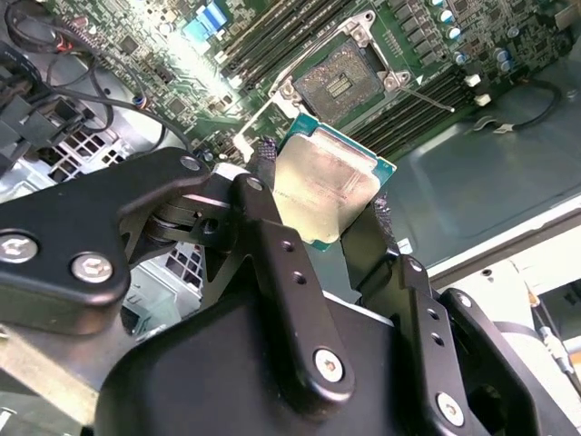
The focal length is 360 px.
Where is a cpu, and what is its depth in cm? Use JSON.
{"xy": [327, 187], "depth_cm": 14.5}
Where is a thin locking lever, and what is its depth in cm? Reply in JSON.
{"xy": [428, 101], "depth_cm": 30.3}
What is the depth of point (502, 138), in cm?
27.1
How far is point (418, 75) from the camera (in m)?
0.29
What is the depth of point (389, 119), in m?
0.31
